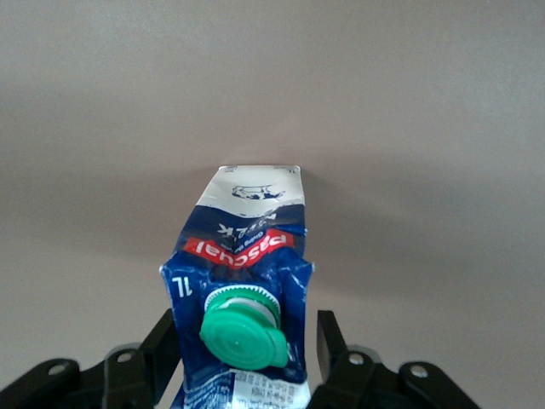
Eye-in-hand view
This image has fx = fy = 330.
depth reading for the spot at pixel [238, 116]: 29.1 cm
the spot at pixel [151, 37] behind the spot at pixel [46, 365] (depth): 16.5 cm
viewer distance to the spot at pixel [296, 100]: 28.5 cm
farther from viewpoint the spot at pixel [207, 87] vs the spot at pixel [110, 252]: The spot at pixel [110, 252]
